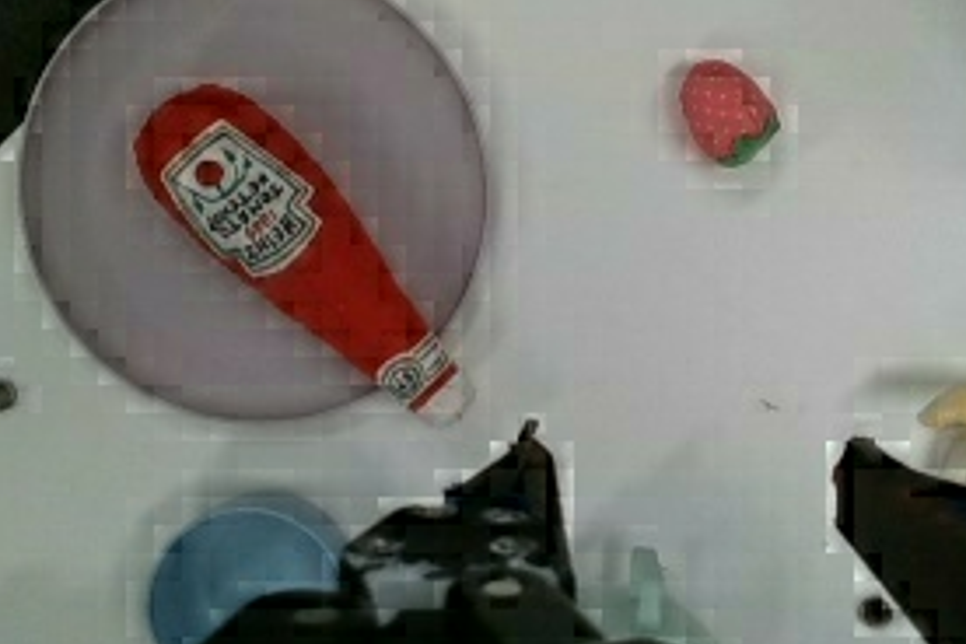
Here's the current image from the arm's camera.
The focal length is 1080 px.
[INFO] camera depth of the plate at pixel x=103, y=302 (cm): 56
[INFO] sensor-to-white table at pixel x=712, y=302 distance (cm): 59
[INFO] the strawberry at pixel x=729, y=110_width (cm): 6
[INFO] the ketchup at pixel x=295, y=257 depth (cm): 53
